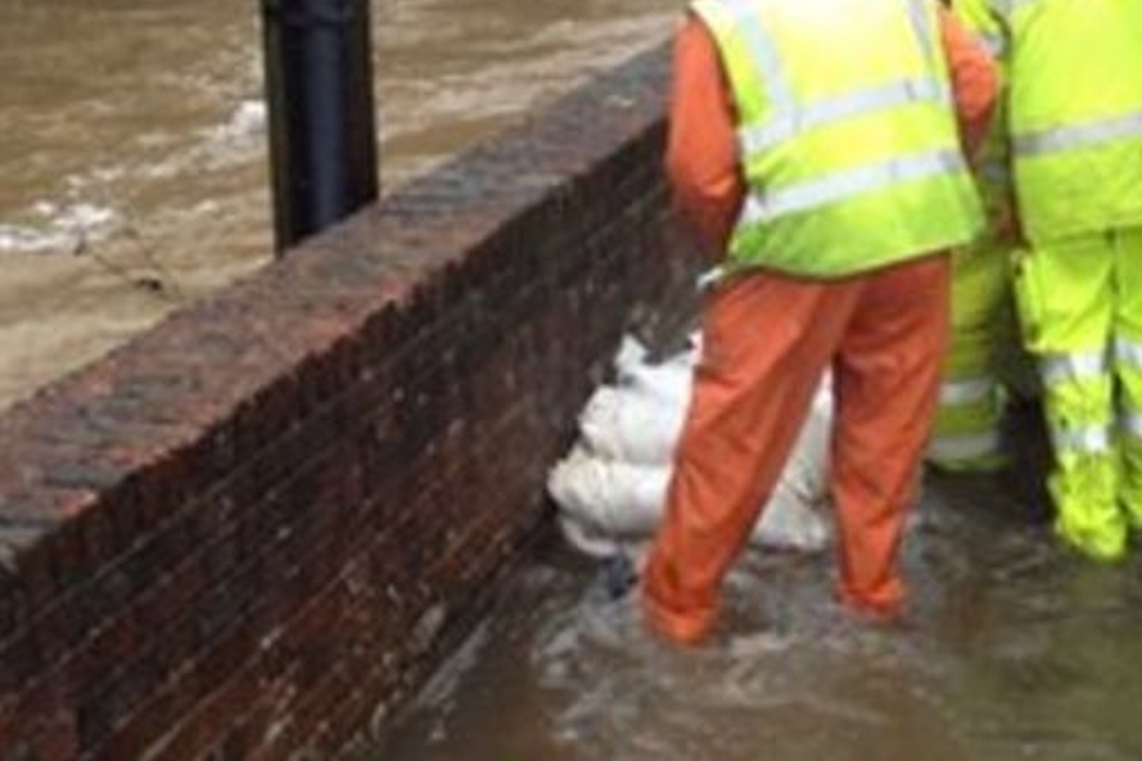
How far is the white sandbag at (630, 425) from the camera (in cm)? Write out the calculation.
Opposite edges: (578, 420), (683, 419)
Physical size ≈ 23.6 cm
Apparent size = sqrt((683 - 578)^2 + (420 - 419)^2) = 105 px
Focal length ≈ 2540 px
Depth = focal length * physical size / apparent size = 2540 * 23.6 / 105 = 570.9 cm
